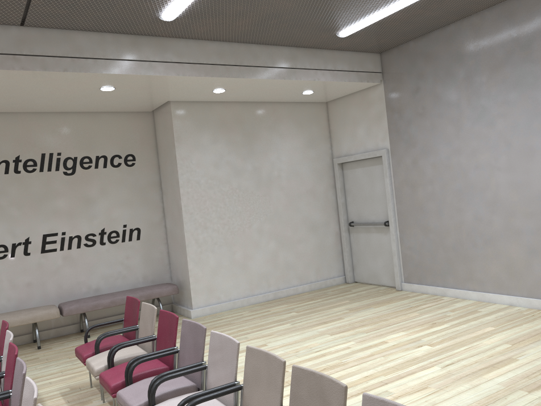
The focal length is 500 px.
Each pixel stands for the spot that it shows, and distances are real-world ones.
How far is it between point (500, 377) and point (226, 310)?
4.78m

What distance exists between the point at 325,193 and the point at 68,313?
16.3 feet

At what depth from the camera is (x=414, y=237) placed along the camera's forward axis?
27.0 ft

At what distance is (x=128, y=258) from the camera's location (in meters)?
8.50

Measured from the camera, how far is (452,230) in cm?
758

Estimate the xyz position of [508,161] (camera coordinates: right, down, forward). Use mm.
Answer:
(3153, -551, 6714)

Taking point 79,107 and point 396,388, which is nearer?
point 396,388

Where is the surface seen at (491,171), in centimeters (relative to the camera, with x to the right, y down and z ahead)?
(303, -44, 693)

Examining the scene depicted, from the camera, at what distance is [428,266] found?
8.04m

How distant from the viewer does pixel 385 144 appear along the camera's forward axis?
8577 mm

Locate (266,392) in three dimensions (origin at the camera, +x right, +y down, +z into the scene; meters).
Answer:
(-0.02, 1.12, 2.99)

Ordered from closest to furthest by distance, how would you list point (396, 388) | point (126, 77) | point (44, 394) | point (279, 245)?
1. point (396, 388)
2. point (44, 394)
3. point (126, 77)
4. point (279, 245)

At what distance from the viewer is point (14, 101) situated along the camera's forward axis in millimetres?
6969

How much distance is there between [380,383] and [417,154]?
4.34 metres

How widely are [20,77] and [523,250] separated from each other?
662 cm

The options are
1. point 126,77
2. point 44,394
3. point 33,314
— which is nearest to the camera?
point 44,394

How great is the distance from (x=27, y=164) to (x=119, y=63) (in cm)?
271

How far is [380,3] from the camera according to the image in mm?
6135

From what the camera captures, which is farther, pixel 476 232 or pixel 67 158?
pixel 67 158

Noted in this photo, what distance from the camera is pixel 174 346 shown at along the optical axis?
13.9 feet

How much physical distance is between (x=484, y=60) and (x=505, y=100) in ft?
2.11

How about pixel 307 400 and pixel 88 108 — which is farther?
pixel 88 108

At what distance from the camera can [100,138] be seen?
834 cm
